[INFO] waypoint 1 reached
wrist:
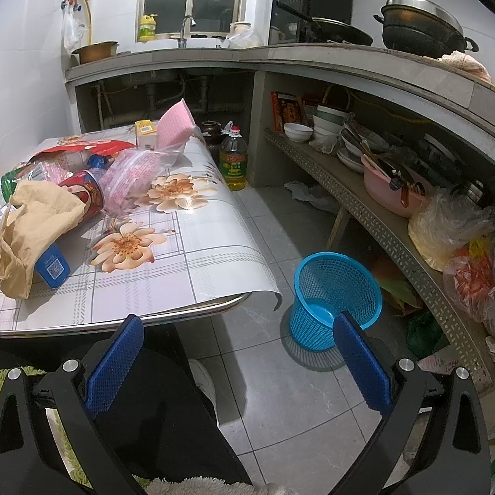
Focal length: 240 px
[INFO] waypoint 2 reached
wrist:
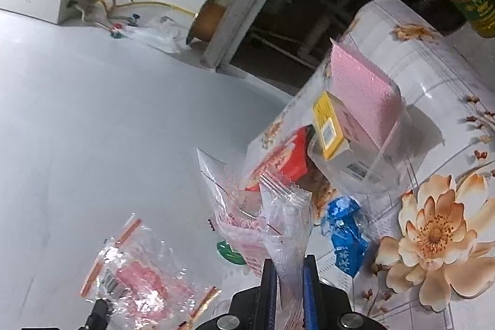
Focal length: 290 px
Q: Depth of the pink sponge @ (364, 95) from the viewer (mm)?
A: 229 millimetres.
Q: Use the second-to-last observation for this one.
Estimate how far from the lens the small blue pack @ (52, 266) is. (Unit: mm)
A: 178 millimetres.
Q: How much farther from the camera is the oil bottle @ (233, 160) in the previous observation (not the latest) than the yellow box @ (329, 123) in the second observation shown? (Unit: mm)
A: 859 millimetres.
